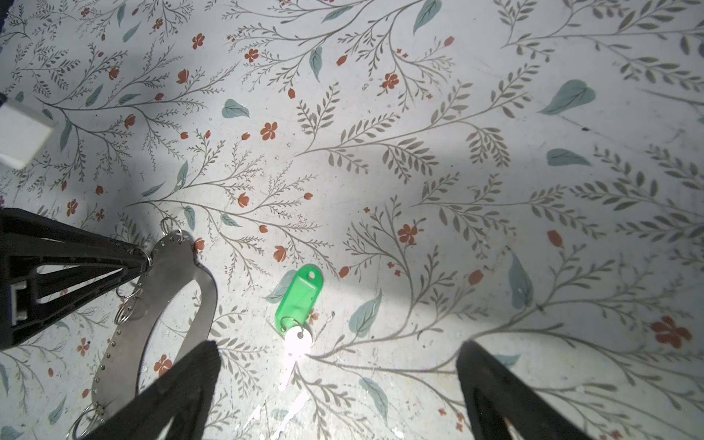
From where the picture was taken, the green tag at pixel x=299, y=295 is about 7.0 inches away.
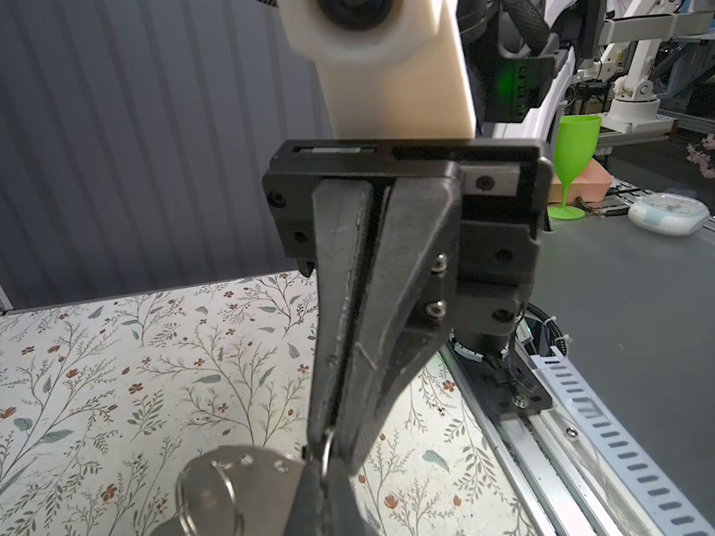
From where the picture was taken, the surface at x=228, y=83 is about 22.8 inches away.
